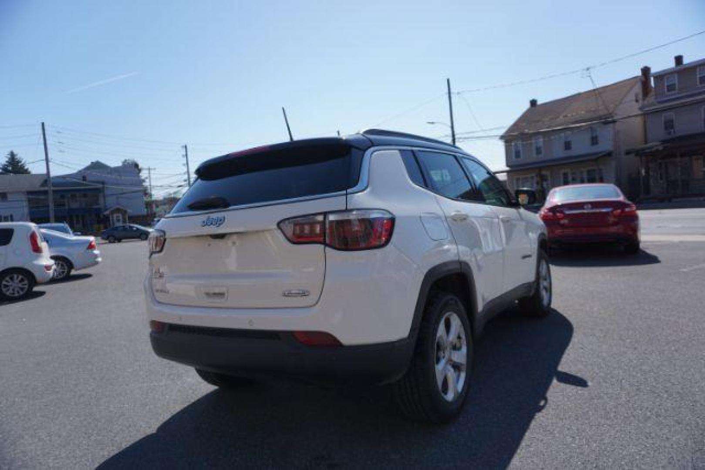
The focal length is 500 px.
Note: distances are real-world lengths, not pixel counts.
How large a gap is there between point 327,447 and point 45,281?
10.2 meters

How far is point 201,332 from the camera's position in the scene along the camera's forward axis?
9.68 ft

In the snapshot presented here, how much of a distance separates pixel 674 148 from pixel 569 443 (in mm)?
36229

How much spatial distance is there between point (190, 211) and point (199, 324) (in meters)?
0.75

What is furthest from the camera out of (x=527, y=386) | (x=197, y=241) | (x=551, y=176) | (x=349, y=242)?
(x=551, y=176)

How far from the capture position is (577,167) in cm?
3894

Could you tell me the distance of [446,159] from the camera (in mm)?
3951

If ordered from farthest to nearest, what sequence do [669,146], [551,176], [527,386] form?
[551,176], [669,146], [527,386]

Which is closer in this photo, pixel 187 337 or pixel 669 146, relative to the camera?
pixel 187 337

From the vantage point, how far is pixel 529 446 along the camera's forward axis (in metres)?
2.76

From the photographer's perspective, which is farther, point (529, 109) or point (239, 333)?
point (529, 109)

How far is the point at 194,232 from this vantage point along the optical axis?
3.02m

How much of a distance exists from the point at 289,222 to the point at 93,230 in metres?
69.9

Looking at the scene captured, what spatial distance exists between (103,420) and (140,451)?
70 centimetres

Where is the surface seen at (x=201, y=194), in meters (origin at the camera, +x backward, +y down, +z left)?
(-3.33, -0.27, 1.01)

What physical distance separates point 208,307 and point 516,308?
422cm

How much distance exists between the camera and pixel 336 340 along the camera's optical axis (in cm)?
255

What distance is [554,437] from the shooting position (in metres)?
2.84

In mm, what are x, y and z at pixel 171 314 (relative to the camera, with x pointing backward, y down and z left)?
(-3133, 504, 1141)

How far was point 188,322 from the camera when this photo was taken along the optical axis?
3.02 m

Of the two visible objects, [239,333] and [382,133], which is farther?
[382,133]

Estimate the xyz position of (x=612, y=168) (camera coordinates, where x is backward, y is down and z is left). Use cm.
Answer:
(-3641, -490, -1910)

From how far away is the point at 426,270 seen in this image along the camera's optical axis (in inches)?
113
